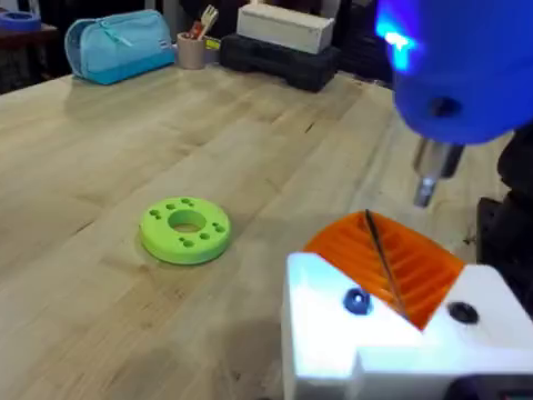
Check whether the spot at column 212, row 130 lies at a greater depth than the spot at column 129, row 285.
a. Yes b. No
a. Yes
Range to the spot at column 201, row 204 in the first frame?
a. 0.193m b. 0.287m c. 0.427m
c. 0.427m
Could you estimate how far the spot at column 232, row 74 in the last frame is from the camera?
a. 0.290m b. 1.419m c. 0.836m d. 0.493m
c. 0.836m
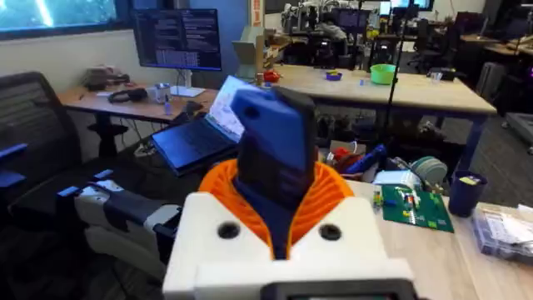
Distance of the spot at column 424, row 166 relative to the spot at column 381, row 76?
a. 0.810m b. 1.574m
b. 1.574m
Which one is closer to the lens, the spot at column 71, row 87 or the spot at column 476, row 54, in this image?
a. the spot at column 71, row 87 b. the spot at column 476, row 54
a. the spot at column 71, row 87
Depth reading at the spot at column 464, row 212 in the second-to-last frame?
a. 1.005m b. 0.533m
b. 0.533m
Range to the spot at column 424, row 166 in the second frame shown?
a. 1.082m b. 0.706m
a. 1.082m
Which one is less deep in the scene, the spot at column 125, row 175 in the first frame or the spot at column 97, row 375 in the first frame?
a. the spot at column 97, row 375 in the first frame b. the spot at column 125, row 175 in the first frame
a. the spot at column 97, row 375 in the first frame
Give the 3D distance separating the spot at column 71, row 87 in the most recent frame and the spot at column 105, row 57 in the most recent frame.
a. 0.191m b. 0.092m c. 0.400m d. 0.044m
c. 0.400m
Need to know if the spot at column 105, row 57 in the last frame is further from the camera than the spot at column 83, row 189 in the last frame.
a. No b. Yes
b. Yes
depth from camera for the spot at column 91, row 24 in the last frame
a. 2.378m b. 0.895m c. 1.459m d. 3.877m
a. 2.378m
